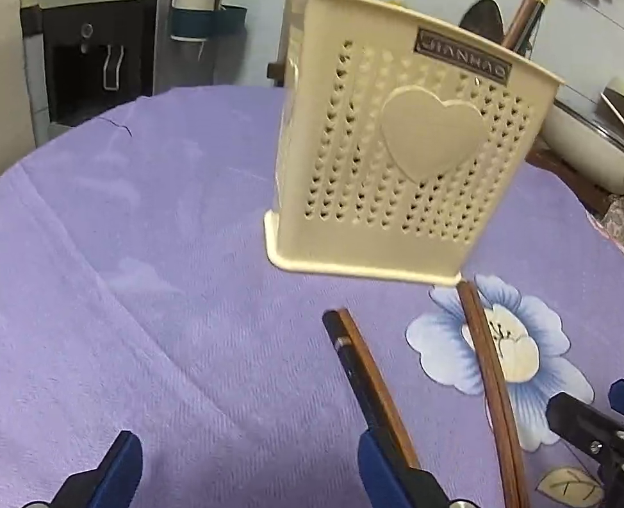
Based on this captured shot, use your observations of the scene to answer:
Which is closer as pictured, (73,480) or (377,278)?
(73,480)

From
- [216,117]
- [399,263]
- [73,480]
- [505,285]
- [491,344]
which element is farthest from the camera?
[216,117]

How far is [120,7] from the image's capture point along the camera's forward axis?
580 millimetres

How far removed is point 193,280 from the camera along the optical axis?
205mm

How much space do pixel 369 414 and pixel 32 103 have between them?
999 millimetres

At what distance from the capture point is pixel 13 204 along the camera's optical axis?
23.3 cm

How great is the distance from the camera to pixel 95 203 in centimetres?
24.6

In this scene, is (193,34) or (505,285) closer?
(505,285)

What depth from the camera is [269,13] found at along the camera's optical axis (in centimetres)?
78.7

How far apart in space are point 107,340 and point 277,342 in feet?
0.27

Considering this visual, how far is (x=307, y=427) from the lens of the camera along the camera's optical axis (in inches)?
5.97

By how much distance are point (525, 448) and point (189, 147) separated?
0.34m

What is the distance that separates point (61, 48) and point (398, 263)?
2.873 ft

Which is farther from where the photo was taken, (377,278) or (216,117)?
(216,117)

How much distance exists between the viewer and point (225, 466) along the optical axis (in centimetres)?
13.0

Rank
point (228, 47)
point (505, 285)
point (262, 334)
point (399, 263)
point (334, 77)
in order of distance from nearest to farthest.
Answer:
point (334, 77) < point (262, 334) < point (399, 263) < point (505, 285) < point (228, 47)

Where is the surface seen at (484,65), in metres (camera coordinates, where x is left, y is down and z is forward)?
(-0.084, -0.092, 0.160)

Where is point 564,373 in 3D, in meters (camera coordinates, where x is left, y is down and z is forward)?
(-0.170, 0.067, 0.213)

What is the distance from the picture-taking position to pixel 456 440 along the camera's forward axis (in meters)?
0.16

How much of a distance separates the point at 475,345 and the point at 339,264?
9.4cm

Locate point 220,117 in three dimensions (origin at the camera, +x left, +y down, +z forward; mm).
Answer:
(92, -149, 399)

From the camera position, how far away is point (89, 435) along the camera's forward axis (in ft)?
0.41

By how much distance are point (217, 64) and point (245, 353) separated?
0.91m
